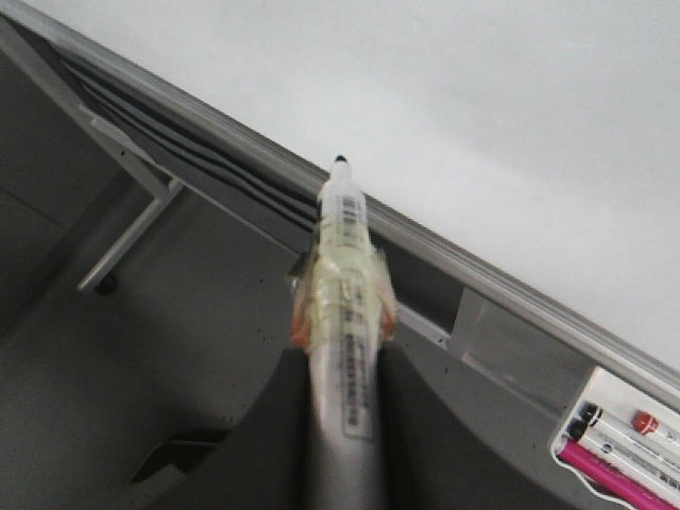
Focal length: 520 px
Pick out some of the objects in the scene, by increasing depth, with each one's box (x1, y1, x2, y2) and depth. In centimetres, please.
pink marker: [556, 439, 677, 510], 37.5 cm
white tray: [548, 368, 680, 510], 38.7 cm

